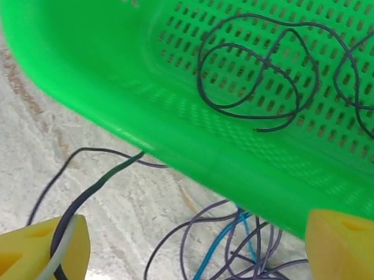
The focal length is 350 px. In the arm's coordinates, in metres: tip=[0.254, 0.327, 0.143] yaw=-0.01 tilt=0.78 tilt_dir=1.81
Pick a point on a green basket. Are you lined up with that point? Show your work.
Green basket: at (130, 107)
Spot straight below the gripper: (245, 216)
Error right in the picture ≈ -0.029 m
Error up in the picture ≈ 0.042 m
Picture right, in the arm's axes = (cos(yaw), sin(yaw)) = (cos(-0.01), sin(-0.01)) = (1.000, -0.010)
Picture up, in the arm's axes = (-sin(yaw), cos(yaw)) = (0.010, 1.000)
Move = error right × picture right + error up × picture up = -0.029 × (1.000, -0.010) + 0.042 × (0.010, 1.000) = (-0.029, 0.042) m
Goal = tip + move = (0.254, 0.327) + (-0.029, 0.042) = (0.225, 0.369) m
Distance to move = √((-0.029)² + 0.042²) = 0.051 m
Lined up (within 0.02 m)? 0.051 ≥ 0.02, so no
